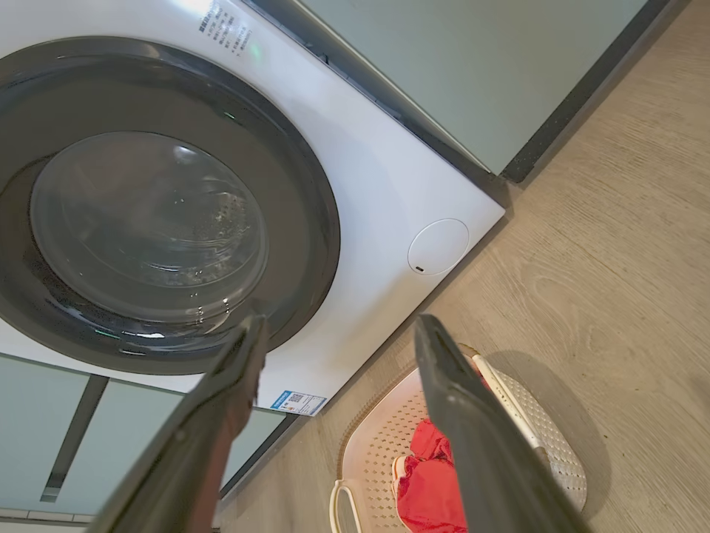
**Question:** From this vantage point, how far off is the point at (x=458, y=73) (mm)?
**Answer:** That's 487 millimetres.

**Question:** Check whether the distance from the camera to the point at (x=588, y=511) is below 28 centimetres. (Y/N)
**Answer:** N

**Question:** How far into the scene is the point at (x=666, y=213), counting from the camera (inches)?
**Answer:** The camera is 18.2 inches from the point at (x=666, y=213).

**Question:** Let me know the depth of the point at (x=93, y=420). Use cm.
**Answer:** About 66.2 centimetres from the camera.

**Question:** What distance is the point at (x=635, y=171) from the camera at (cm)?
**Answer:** The point at (x=635, y=171) sits about 51.3 centimetres away.

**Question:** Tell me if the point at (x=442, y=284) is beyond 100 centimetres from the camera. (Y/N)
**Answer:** N

